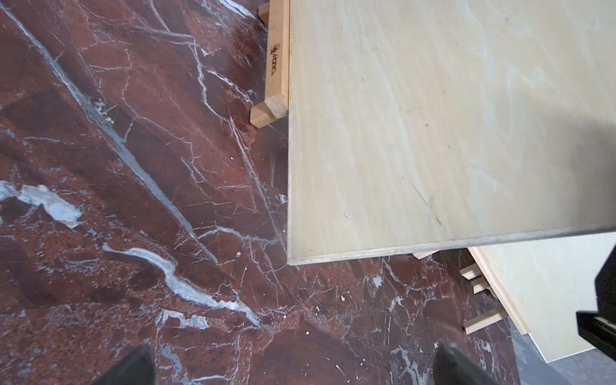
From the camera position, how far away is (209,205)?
0.228 meters

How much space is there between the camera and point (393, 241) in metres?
0.184

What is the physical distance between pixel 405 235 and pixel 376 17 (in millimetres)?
185

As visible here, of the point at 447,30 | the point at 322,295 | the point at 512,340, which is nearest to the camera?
the point at 447,30

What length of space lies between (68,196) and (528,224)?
26.6cm

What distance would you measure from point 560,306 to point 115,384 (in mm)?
599

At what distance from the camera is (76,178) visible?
0.549 ft

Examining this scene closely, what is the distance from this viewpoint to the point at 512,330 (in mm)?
720

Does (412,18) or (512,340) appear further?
(512,340)

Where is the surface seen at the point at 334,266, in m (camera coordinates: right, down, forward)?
(0.029, 0.078, 0.314)

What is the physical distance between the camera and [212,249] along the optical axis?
0.217m

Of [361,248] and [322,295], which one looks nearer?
[361,248]

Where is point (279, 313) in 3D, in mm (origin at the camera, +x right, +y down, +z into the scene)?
(-26, 99, 242)

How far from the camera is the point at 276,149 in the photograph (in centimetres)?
30.5

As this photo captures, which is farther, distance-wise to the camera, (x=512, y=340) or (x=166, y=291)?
(x=512, y=340)

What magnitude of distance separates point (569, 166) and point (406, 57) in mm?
126

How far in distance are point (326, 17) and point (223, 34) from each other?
11.0cm

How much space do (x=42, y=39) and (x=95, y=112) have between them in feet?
0.172

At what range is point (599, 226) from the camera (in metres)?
0.149

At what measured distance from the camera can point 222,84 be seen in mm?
279

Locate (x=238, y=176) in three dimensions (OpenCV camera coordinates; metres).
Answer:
(-0.065, -0.014, 0.258)

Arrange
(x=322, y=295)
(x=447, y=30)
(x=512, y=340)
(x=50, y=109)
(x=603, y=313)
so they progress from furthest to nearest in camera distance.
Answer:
(x=512, y=340), (x=322, y=295), (x=447, y=30), (x=50, y=109), (x=603, y=313)

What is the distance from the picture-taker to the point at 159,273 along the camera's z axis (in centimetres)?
18.5
